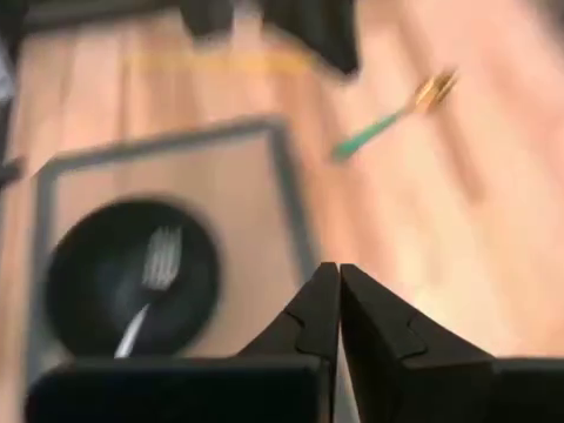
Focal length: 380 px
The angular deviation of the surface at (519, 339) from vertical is 90°.
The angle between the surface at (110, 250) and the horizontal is 56°.
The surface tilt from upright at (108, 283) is 55°.
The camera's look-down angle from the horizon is 66°.
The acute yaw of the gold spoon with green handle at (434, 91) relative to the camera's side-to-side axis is 38°.
